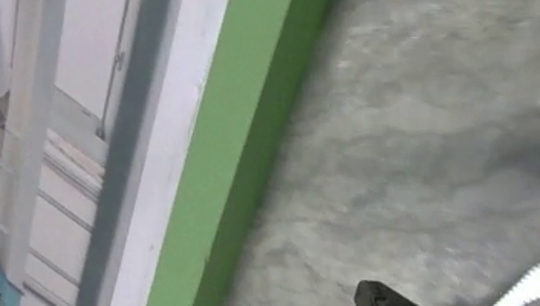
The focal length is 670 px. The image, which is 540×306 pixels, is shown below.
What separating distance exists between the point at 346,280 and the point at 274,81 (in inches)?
2.69

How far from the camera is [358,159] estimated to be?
20.3 cm

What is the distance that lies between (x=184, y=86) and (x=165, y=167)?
0.105 feet

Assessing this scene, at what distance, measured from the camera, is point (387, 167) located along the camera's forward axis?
198 millimetres

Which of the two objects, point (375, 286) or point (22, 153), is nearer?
point (375, 286)

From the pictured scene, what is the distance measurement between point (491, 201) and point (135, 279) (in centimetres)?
14.6

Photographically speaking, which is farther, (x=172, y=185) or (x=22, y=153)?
(x=22, y=153)

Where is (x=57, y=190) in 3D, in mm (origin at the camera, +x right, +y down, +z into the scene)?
(-93, 16, 281)

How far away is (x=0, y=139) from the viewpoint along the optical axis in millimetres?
299

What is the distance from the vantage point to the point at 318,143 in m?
0.210

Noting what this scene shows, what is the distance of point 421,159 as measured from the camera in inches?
7.54

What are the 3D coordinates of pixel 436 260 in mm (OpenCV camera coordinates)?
(48, 31, 195)

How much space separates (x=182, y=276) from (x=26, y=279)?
0.119 meters

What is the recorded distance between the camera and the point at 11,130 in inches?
11.52

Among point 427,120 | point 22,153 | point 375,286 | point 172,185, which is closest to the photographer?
point 375,286

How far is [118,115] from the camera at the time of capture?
249 millimetres

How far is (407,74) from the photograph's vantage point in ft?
0.617

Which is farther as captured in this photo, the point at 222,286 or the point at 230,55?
the point at 222,286

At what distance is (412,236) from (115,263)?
13.0cm

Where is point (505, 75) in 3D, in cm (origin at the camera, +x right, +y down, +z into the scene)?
(5.8, -1.9, 17.3)

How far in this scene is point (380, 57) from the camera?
0.192 meters

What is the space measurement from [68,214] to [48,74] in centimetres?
6.1

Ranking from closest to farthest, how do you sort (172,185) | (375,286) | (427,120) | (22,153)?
(375,286)
(427,120)
(172,185)
(22,153)
